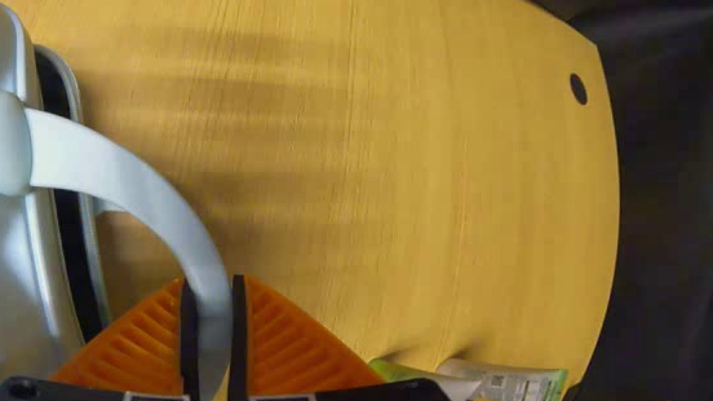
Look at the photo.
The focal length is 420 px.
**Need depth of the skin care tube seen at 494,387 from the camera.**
30.3 centimetres

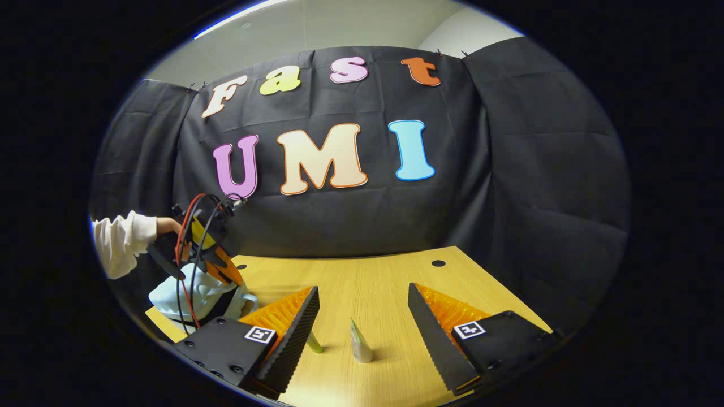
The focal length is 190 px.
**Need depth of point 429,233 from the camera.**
80.5 centimetres

